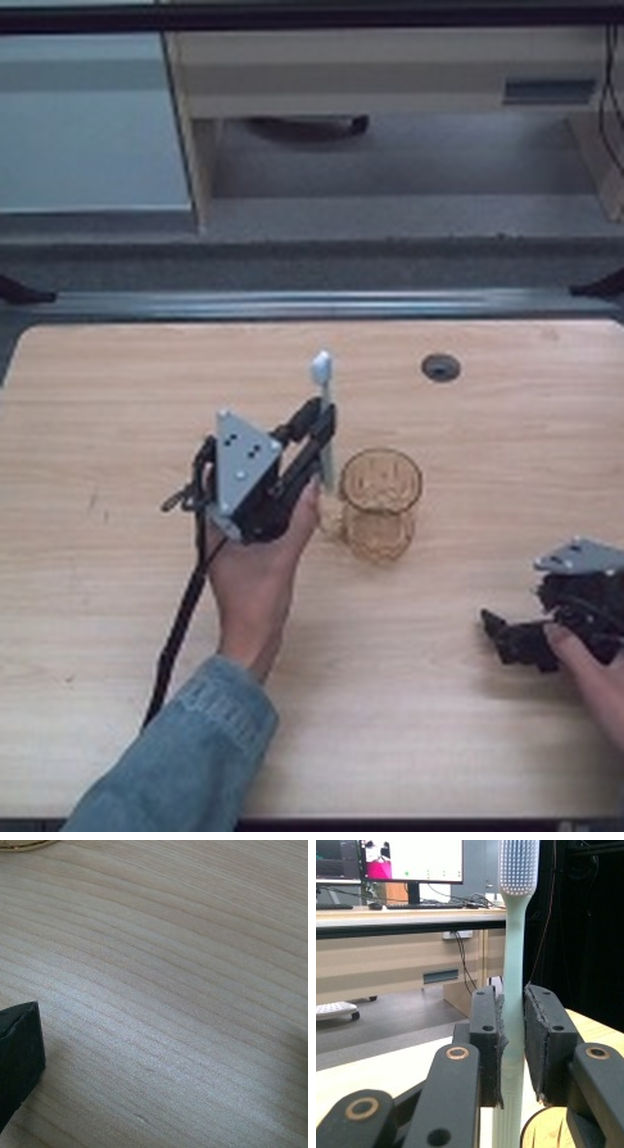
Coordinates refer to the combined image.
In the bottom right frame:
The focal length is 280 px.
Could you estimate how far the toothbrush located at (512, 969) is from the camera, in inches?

Around 3.9 inches.

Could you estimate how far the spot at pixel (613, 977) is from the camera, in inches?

Around 51.4 inches.

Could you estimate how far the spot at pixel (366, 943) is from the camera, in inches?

Around 53.4 inches.

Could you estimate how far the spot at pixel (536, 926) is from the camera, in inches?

Around 56.4 inches.

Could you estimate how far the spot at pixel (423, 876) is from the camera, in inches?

Around 66.9 inches.

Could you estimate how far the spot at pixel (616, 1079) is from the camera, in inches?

Around 2.4 inches.

